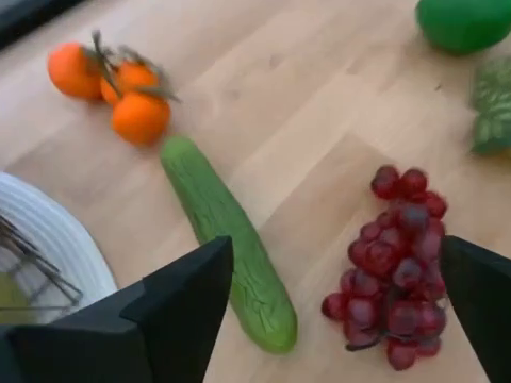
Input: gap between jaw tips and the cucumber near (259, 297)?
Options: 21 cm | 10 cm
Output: 10 cm
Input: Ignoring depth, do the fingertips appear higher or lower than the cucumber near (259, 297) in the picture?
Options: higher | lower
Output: higher
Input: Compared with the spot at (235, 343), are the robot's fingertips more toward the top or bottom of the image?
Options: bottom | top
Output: top
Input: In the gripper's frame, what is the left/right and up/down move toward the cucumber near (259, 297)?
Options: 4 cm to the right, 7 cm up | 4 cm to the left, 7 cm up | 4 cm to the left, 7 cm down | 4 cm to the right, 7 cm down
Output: 4 cm to the left, 7 cm down
